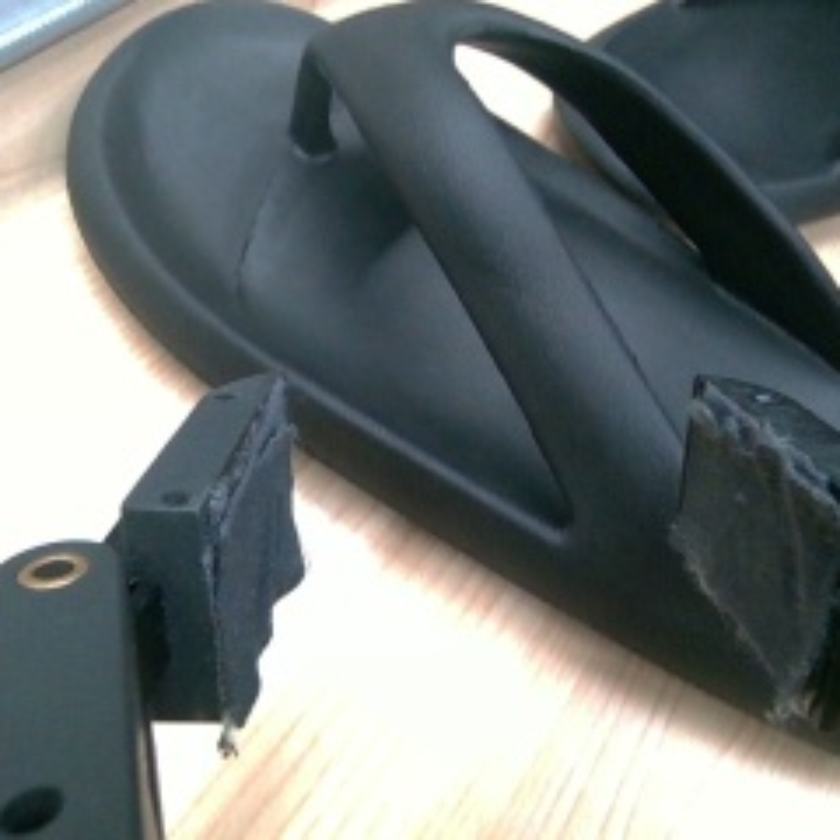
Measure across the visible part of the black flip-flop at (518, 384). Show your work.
Real size ≈ 11.6 cm
Edges: (421, 524), (694, 134)
Size in the image = √((694 - 421)² + (524 - 134)²) = 476 px
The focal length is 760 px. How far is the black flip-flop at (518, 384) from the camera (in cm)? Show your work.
Depth = focal length × real size / size in the image = 760 × 11.6 / 476 = 18.5 cm
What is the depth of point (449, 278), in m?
0.157
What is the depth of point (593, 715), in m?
0.167
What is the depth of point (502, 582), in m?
0.176
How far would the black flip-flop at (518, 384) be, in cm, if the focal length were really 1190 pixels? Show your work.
Depth = focal length × real size / size in the image = 1190 × 11.6 / 476 = 29.0 cm
